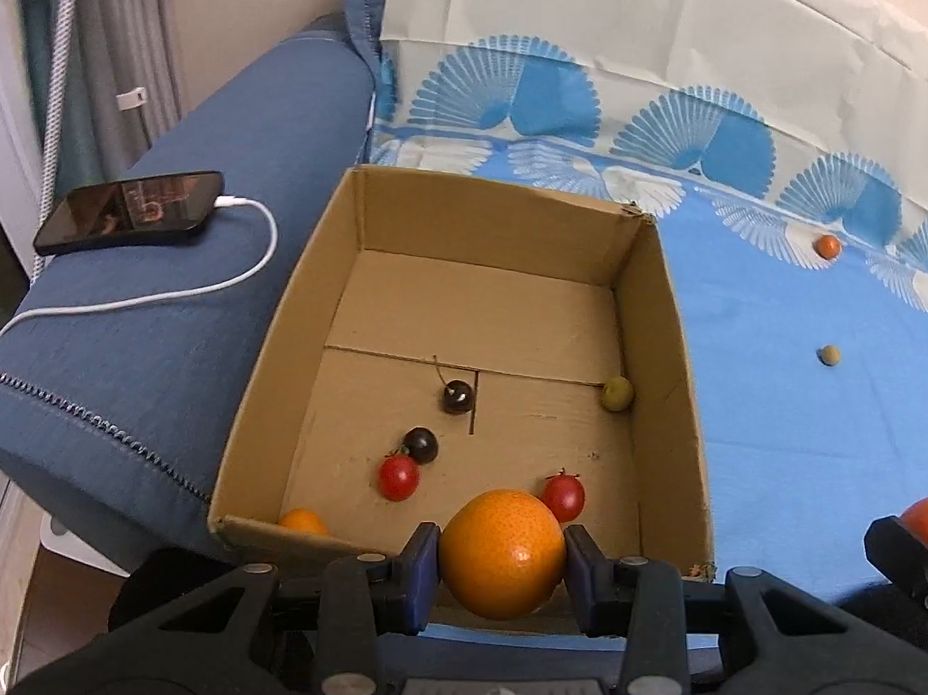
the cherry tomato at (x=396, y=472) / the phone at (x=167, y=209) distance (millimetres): 259
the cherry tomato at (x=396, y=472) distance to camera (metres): 0.351
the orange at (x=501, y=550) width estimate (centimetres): 3.4
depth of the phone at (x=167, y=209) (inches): 11.8
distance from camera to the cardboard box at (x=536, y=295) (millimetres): 502
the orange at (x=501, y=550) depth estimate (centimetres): 12.7
